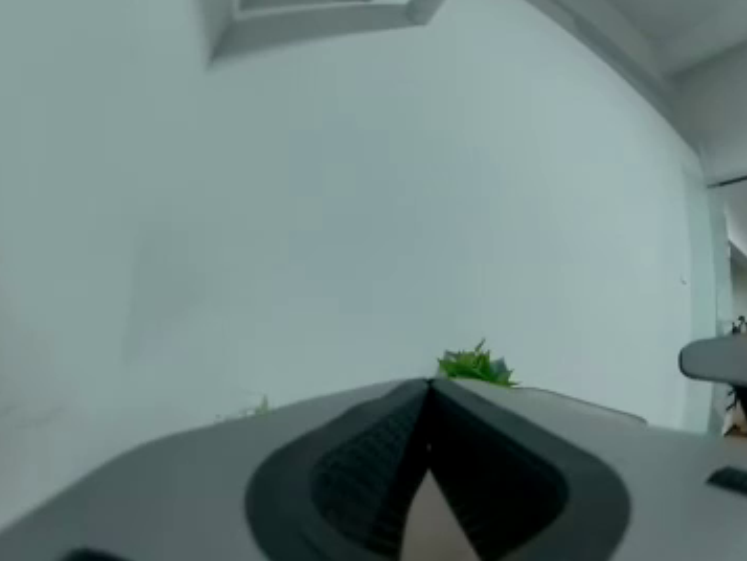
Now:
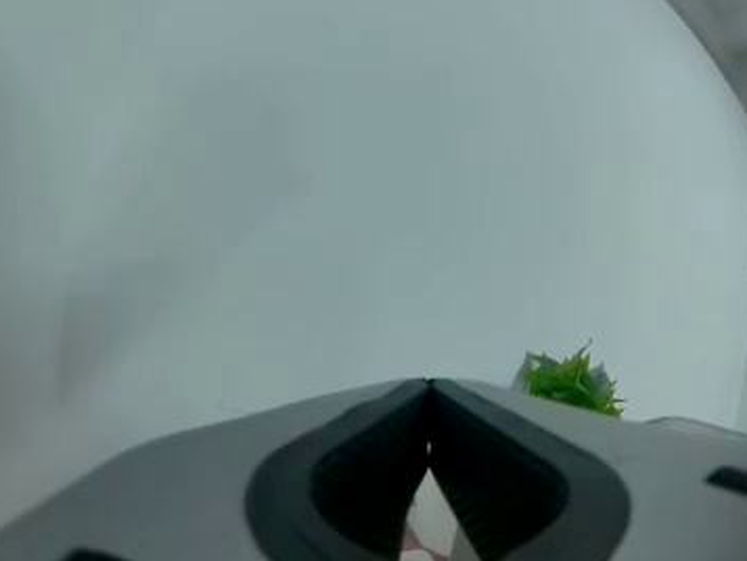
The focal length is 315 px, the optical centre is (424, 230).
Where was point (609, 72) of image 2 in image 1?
[516, 129]
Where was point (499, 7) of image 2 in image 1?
[419, 94]
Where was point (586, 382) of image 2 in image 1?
[487, 370]
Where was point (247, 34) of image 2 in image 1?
[238, 139]
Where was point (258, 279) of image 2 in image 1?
[256, 304]
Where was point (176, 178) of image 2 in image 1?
[199, 241]
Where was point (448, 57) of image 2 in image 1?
[378, 143]
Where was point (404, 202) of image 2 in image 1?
[349, 249]
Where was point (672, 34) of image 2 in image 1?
[589, 79]
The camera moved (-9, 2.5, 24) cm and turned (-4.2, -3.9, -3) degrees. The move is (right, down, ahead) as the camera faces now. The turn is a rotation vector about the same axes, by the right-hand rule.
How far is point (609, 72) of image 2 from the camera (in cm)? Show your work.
In image 1: (516, 129)
Lens distortion: too large to triangulate
Depth by eye ≈ 69.7 cm
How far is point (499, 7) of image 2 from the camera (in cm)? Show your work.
In image 1: (419, 94)
Lens distortion: too large to triangulate
Depth by eye ≈ 56.5 cm
